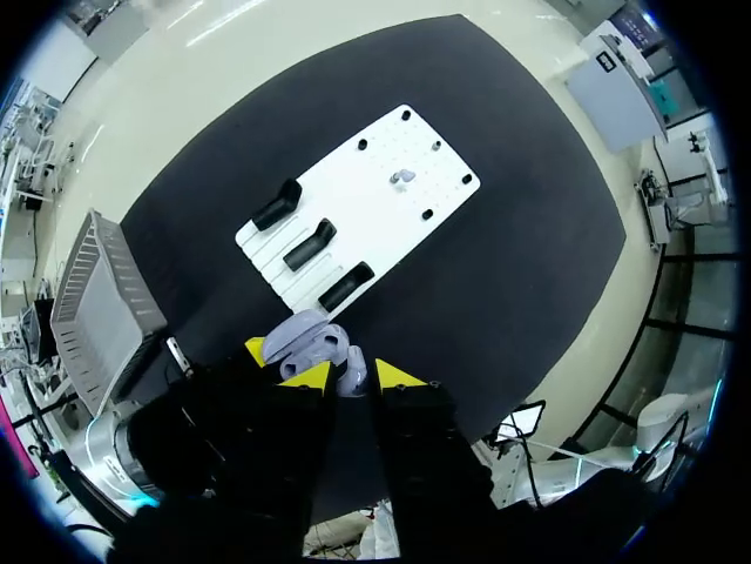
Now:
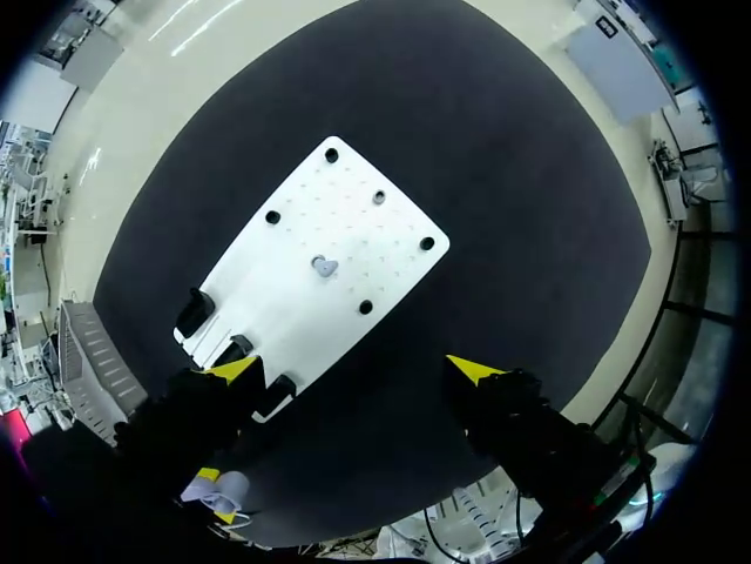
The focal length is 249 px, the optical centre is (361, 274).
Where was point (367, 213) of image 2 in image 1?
[428, 155]
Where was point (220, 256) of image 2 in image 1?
[306, 169]
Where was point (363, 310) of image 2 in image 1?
[424, 217]
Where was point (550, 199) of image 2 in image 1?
[544, 172]
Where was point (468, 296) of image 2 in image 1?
[493, 223]
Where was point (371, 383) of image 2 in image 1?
[425, 284]
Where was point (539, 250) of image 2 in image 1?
[537, 203]
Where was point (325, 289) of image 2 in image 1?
[397, 198]
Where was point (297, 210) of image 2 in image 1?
[380, 144]
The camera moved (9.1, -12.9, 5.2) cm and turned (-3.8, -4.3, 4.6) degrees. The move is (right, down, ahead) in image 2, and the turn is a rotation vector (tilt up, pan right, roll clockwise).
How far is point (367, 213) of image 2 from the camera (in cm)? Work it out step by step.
In image 1: (428, 155)
Lens distortion: too large to triangulate
Depth by eye ≈ 22.3 cm
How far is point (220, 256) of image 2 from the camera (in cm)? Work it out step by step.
In image 1: (306, 169)
Lens distortion: too large to triangulate
Depth by eye ≈ 23.4 cm
